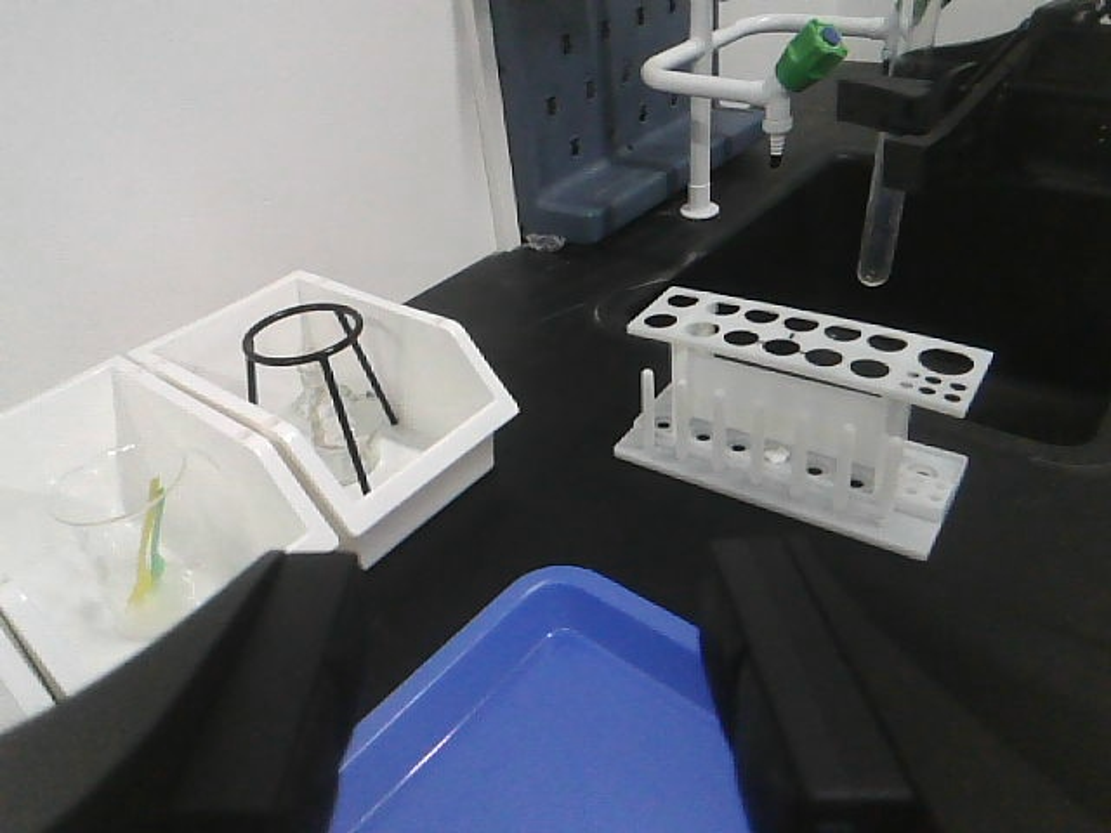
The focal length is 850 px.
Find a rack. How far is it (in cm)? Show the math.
Pixel: (808, 373)
Edge pixels: (771, 507), (816, 314)
Size in pixels = sqrt((816 - 771)^2 + (507 - 314)^2) = 198 px
Actual size ≈ 13.5 cm
Distance = focal length * actual size / size in pixels = 850 * 13.5 / 198 = 58.0 cm
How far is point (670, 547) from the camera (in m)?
0.560
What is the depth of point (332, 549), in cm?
50.0
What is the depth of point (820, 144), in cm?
115.8
